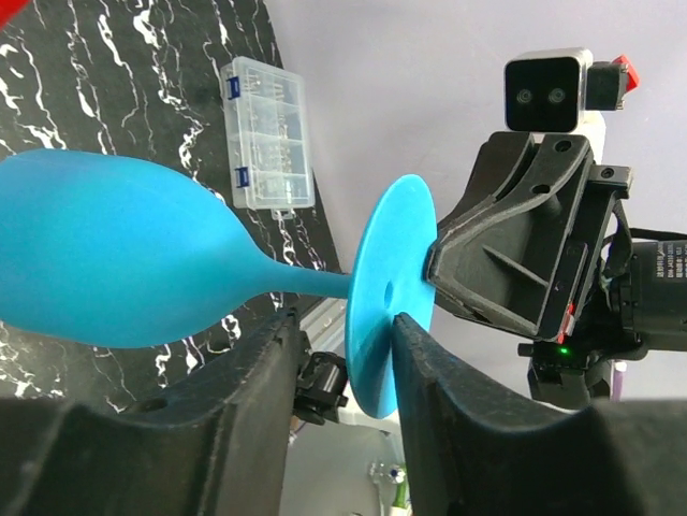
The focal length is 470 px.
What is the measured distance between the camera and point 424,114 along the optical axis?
0.691 m

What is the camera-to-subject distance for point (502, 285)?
21.4cm

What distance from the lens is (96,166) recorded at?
0.173m

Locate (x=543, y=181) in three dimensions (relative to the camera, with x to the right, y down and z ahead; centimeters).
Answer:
(9.3, -3.6, 21.4)

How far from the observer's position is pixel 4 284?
0.563 feet

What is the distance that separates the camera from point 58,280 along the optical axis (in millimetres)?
162

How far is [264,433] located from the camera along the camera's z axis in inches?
3.69

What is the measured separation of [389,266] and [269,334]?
0.040 meters

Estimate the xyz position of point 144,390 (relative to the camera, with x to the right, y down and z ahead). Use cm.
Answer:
(-22.7, 15.2, 53.0)

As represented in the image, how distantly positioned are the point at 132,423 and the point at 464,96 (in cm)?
68.1

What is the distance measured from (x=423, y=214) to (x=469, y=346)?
0.718m

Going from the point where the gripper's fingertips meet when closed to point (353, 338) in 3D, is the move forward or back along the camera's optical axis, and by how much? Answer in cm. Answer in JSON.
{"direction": "back", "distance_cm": 3.0}

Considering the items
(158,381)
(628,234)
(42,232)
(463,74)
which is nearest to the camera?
(42,232)

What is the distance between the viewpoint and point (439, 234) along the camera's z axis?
17.5 centimetres

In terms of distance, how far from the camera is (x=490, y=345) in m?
0.798

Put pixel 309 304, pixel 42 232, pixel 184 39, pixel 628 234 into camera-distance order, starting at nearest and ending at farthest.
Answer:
pixel 42 232 → pixel 628 234 → pixel 184 39 → pixel 309 304

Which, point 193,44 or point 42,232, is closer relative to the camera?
point 42,232

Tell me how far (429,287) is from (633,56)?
1.724 ft

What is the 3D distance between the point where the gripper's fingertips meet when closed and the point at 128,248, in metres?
0.077

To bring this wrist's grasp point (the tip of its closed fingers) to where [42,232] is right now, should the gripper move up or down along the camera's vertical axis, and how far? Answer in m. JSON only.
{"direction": "up", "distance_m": 0.028}

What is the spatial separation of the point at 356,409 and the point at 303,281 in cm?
45.9

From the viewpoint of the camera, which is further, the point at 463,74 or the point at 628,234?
the point at 463,74

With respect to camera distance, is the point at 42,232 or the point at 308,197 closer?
the point at 42,232

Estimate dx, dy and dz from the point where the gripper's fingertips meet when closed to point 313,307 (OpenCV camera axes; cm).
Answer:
(-5.0, 6.6, 64.5)

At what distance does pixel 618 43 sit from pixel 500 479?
0.629 m

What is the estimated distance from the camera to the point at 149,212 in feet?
0.531

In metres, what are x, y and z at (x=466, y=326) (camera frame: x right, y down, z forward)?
(0.216, 0.119, 0.809)
